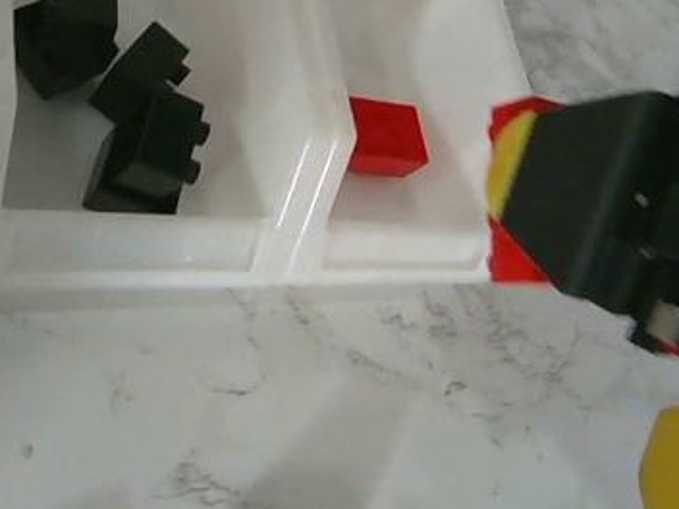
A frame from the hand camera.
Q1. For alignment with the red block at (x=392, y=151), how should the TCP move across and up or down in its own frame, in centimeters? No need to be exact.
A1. right: 6 centimetres, down: 8 centimetres

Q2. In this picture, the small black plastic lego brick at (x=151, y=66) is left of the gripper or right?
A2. left

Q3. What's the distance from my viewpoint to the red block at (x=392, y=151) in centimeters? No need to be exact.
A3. roughly 36 centimetres

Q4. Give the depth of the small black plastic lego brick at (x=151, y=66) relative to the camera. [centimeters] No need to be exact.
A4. roughly 30 centimetres

